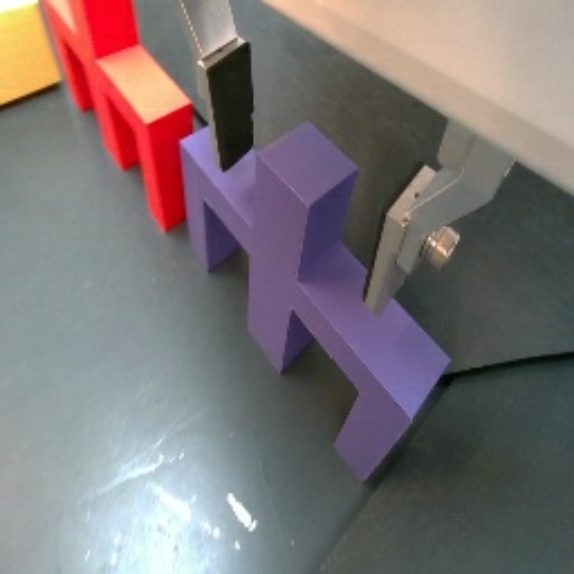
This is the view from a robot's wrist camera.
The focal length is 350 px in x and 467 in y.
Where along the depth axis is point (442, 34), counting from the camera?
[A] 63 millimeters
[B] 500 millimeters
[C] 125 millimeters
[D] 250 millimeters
A
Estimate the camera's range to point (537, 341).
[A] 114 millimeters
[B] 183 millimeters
B
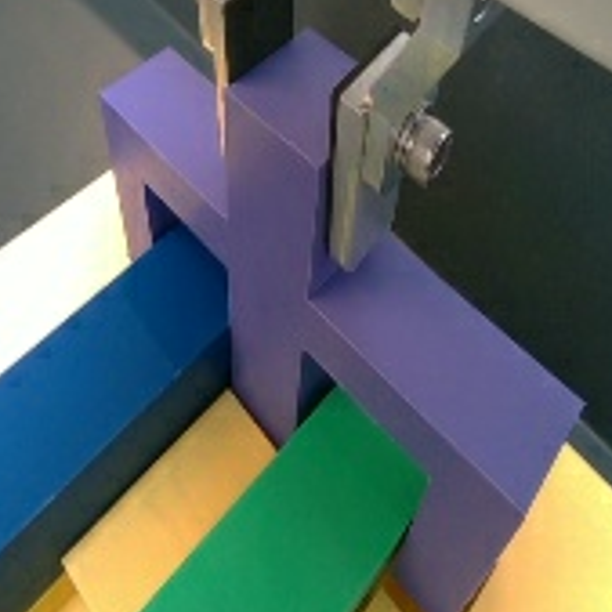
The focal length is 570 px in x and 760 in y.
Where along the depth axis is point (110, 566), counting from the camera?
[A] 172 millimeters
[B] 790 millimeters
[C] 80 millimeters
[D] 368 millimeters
A
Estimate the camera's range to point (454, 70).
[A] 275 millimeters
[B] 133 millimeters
A
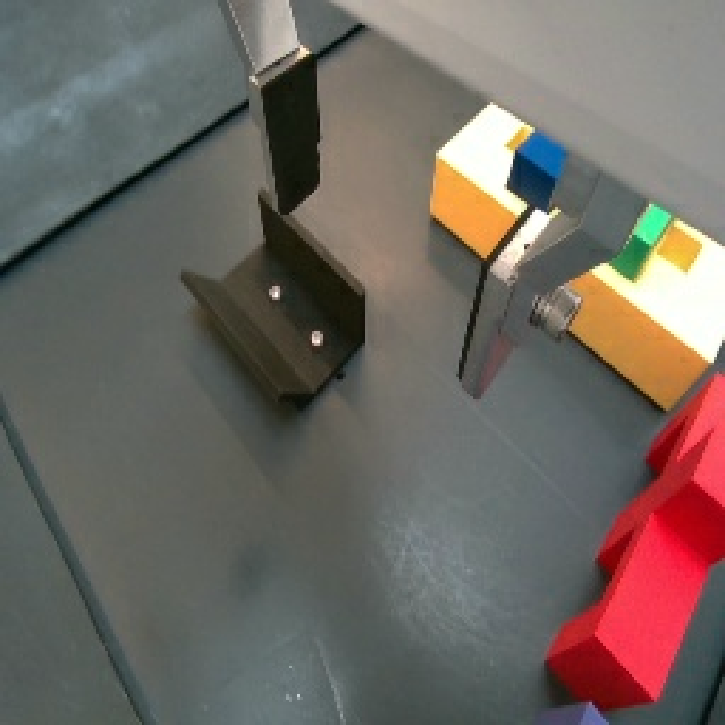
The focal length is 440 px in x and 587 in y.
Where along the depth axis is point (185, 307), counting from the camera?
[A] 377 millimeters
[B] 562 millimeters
A
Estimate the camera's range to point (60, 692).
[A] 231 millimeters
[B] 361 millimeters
A
